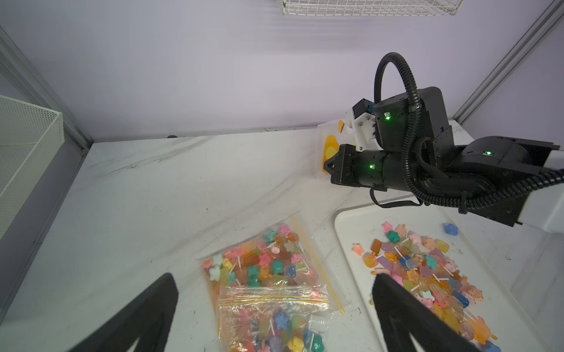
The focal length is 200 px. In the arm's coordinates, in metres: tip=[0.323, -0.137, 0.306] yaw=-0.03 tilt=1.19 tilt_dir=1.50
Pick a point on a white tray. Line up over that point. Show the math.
White tray: pixel (359, 223)
Going straight down, the gripper lands at: (263, 333)
Offset right in the image ≈ 0.199 m
Offset up in the image ≈ 0.180 m
Image right, in the arm's axes = (cos(yaw), sin(yaw)) = (cos(-0.03), sin(-0.03)) = (1.000, -0.030)
Image up, in the arm's axes = (-sin(yaw), cos(yaw)) = (0.030, 1.000)
Move = offset right × image right + offset up × image up = 0.199 × (1.000, -0.030) + 0.180 × (0.030, 1.000) = (0.204, 0.174) m
Goal = tip + move = (0.323, -0.137) + (0.204, 0.174) = (0.527, 0.037) m
Length of the move = √(0.204² + 0.174²) = 0.268 m
Lined up to begin with (within 0.02 m)? 0.268 ≥ 0.02, so no
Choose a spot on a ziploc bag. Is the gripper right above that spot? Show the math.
Ziploc bag: pixel (275, 319)
Going straight down, the gripper lands at: (263, 333)
Offset right in the image ≈ 0.017 m
Offset up in the image ≈ 0.017 m
Image right, in the arm's axes = (cos(yaw), sin(yaw)) = (cos(-0.03), sin(-0.03)) = (1.000, -0.030)
Image up, in the arm's axes = (-sin(yaw), cos(yaw)) = (0.030, 1.000)
Move = offset right × image right + offset up × image up = 0.017 × (1.000, -0.030) + 0.017 × (0.030, 1.000) = (0.018, 0.016) m
Goal = tip + move = (0.323, -0.137) + (0.018, 0.016) = (0.341, -0.121) m
Length of the move = √(0.018² + 0.016²) = 0.024 m
Lined up (within 0.02 m)? 0.024 ≥ 0.02, so no
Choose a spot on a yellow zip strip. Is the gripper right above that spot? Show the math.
Yellow zip strip: pixel (296, 223)
Going straight down, the gripper lands at: (263, 333)
Offset right in the image ≈ 0.061 m
Offset up in the image ≈ 0.176 m
Image right, in the arm's axes = (cos(yaw), sin(yaw)) = (cos(-0.03), sin(-0.03)) = (1.000, -0.030)
Image up, in the arm's axes = (-sin(yaw), cos(yaw)) = (0.030, 1.000)
Move = offset right × image right + offset up × image up = 0.061 × (1.000, -0.030) + 0.176 × (0.030, 1.000) = (0.066, 0.174) m
Goal = tip + move = (0.323, -0.137) + (0.066, 0.174) = (0.389, 0.037) m
Length of the move = √(0.066² + 0.174²) = 0.186 m
Lined up (within 0.02 m)? 0.186 ≥ 0.02, so no
